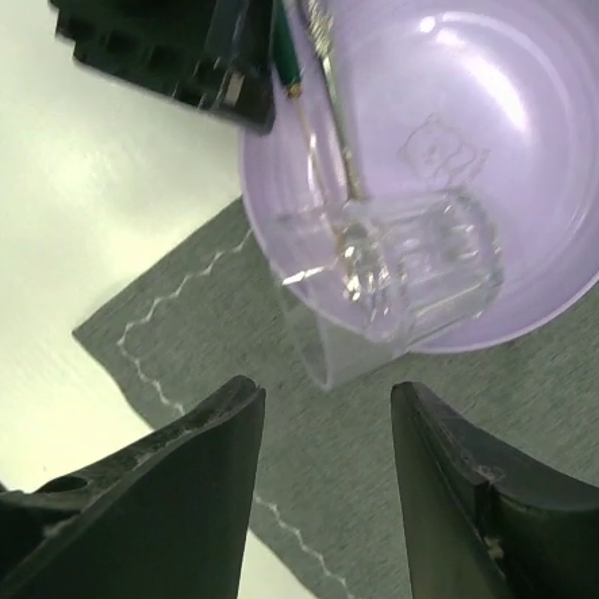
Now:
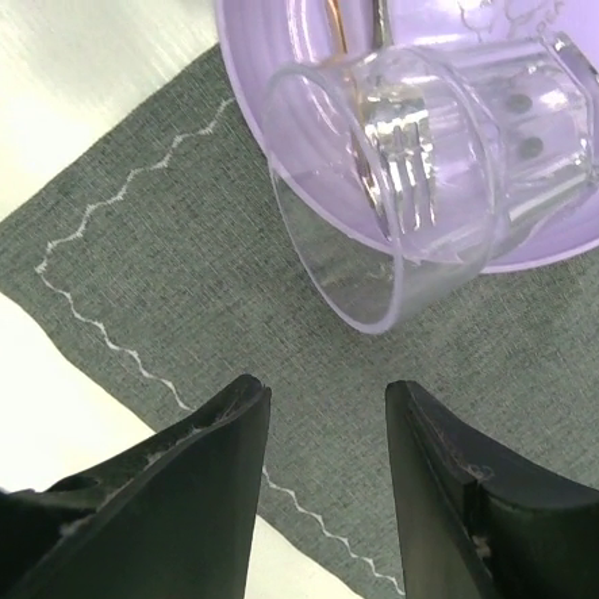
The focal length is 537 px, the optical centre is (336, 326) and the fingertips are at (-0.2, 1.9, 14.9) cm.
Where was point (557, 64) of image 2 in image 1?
[455, 210]
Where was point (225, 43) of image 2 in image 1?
[246, 195]
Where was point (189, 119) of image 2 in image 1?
[226, 241]
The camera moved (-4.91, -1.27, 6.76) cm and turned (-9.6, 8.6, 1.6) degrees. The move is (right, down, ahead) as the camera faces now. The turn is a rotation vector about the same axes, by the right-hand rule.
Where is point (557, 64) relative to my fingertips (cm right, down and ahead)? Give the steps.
Match in image 1: (455, 210)
Lens distortion: small
Corrected for the turn = (455, 210) rotated by (9.6, -8.6, -1.6) degrees = (372, 113)
Disparity in x = 372 − 557 = -185 px
Pixels from centre = 372 − 336 = 36 px
Depth = (focal length × move right − pixels from centre × move ahead) / disparity = (537 × (-4.91) − 36 × 6.76) / (-185) = (-2636.67 − 243.36) / (-185) = -2880.03 / (-185) = 15.6 cm
Right of the camera ≈ 6.5 cm
Down from the camera ≈ -7.8 cm
From the fingertips = (right, down, depth) − fingertips = (6.5, -7.8, 15.6) − (-0.2, 1.9, 14.9) = (6.7, -9.7, 0.7) cm
Is that point where the fingertips would close? no
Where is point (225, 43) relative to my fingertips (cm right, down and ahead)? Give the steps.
Match in image 1: (246, 195)
Lens distortion: small
Corrected for the turn = (246, 195) rotated by (9.6, -8.6, -1.6) degrees = (147, 91)
Disparity in x = 147 − 225 = -78 px
Pixels from centre = 147 − 336 = -189 px
Depth = (focal length × move right − pixels from centre × move ahead) / disparity = (537 × (-4.91) − (-189) × 6.76) / (-78) = (-2636.67 − (-1277.64)) / (-78) = -1359.03 / (-78) = 17.4 cm
Right of the camera ≈ -3.7 cm
Down from the camera ≈ -9.3 cm
From the fingertips = (right, down, depth) − fingertips = (-3.7, -9.3, 17.4) − (-0.2, 1.9, 14.9) = (-3.5, -11.2, 2.5) cm
Is that point where the fingertips would close? no
